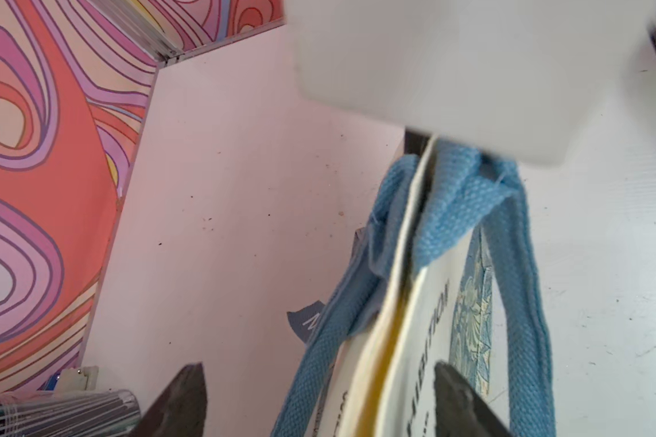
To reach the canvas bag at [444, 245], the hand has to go right.
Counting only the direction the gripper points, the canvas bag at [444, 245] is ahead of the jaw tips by 16 mm.
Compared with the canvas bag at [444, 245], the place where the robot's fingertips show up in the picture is lower.
